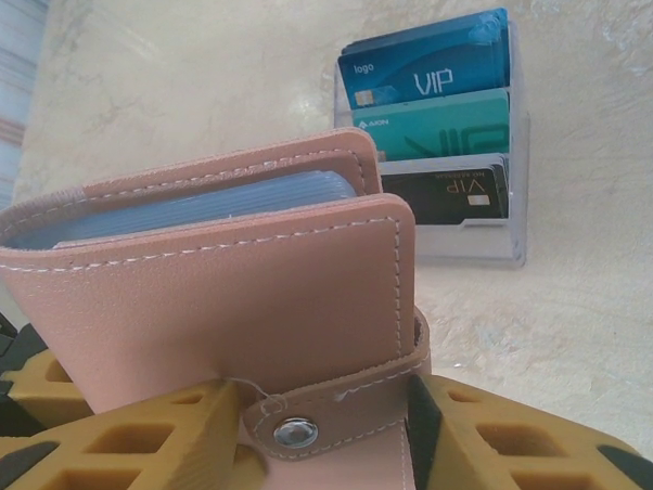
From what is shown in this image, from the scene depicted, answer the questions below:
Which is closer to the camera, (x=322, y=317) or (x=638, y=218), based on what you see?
(x=322, y=317)

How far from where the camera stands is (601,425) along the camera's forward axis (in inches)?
8.58

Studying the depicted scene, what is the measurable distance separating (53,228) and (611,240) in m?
0.25

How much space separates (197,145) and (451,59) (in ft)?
0.86

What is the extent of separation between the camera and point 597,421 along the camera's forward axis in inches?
8.63

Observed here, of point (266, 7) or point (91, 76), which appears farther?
point (91, 76)

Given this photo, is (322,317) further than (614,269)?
No

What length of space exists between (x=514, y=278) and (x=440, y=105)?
4.25 inches

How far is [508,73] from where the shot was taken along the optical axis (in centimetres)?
22.2

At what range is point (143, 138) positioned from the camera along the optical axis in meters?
0.45

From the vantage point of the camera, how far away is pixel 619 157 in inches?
9.21

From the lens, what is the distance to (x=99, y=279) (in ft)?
0.23

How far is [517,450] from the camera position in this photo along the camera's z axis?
0.07 meters

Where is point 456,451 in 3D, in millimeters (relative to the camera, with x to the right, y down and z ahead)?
(20, 32, 66)

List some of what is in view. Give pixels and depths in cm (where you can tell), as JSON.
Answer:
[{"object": "clear stand", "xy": [515, 241]}, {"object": "card holder", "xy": [227, 300], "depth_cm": 7.5}]

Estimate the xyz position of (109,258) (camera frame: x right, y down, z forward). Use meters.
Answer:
(-0.036, 0.002, 0.069)

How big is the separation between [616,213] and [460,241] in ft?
0.27

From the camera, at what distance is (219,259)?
7.0cm
